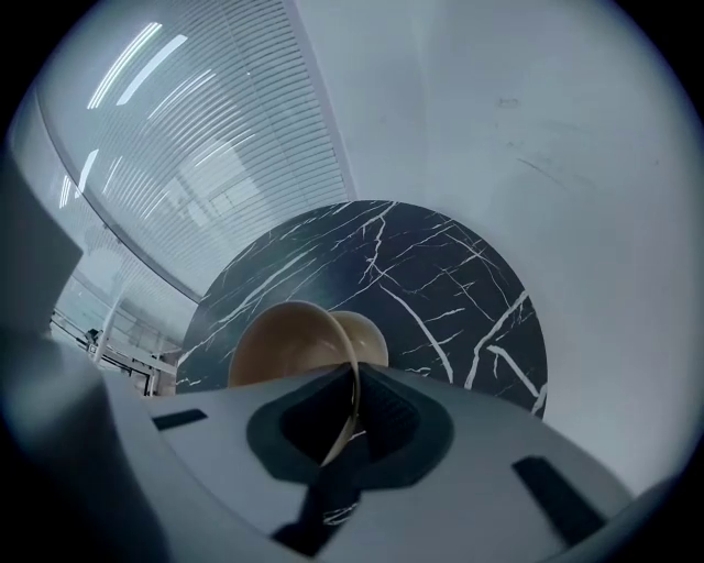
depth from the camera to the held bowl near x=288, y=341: 6 in
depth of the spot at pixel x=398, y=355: 8 in
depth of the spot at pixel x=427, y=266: 11 in
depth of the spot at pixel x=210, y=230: 23 in
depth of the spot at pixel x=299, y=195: 22 in
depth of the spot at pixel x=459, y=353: 7 in
